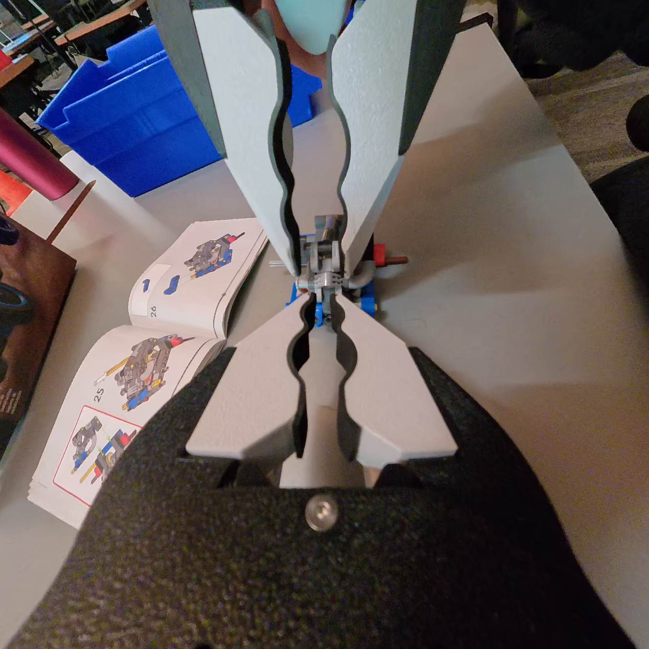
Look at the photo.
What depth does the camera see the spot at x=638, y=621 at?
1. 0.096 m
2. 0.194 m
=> 1. 0.096 m
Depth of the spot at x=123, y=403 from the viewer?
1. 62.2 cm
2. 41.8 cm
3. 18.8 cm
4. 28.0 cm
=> 3. 18.8 cm
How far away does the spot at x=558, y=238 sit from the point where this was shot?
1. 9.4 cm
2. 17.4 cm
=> 2. 17.4 cm
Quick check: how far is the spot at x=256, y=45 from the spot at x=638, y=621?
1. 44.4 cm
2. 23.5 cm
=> 2. 23.5 cm
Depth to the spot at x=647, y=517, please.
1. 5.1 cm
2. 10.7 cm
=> 2. 10.7 cm
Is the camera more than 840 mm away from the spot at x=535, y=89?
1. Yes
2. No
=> 1. Yes
